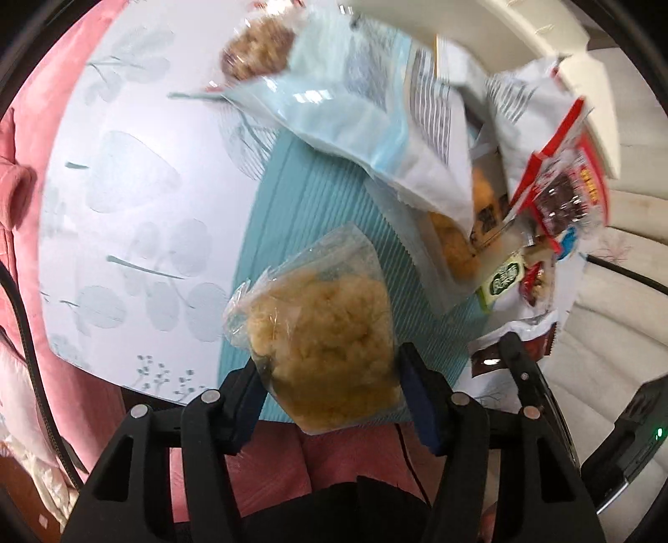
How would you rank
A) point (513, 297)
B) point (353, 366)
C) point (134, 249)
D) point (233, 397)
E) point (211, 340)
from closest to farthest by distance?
1. point (233, 397)
2. point (353, 366)
3. point (134, 249)
4. point (211, 340)
5. point (513, 297)

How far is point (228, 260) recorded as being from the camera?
0.500 ft

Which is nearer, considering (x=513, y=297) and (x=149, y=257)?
(x=149, y=257)

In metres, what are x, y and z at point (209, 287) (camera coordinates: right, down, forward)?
(-0.080, 0.003, 0.154)

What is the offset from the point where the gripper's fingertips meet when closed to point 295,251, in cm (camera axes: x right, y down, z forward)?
(-2.3, -5.5, 3.0)

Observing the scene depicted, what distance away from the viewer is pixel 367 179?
15.7 centimetres

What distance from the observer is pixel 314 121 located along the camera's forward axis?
0.275 feet

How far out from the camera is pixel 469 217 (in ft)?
0.372

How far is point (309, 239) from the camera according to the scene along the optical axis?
161 mm

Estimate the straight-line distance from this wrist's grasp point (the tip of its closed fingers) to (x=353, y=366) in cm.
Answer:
3.2

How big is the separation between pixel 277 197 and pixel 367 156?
0.073 metres

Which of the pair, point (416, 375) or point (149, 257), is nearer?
point (416, 375)

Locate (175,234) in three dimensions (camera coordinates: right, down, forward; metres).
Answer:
(-0.099, -0.031, 0.139)

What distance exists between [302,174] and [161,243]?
10.1cm

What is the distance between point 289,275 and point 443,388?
0.071m

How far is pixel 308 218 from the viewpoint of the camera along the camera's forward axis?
157mm

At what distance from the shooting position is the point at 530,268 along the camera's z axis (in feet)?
0.619

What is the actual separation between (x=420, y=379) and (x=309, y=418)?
0.055 metres

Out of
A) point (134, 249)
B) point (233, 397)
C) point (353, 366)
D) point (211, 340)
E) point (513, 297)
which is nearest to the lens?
point (233, 397)

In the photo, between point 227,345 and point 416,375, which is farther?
point 227,345

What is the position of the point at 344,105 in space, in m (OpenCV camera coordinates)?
(0.005, -0.068, 0.081)

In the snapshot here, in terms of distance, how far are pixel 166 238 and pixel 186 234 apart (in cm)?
1.5

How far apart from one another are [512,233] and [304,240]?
6.04 inches

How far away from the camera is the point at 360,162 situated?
9.5 cm

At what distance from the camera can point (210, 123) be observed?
4.85 inches

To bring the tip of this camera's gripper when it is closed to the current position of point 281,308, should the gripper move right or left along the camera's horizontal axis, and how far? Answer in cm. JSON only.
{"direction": "left", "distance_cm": 1.9}

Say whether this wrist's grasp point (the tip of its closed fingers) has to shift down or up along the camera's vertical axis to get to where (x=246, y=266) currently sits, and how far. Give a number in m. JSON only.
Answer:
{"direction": "up", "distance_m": 0.045}
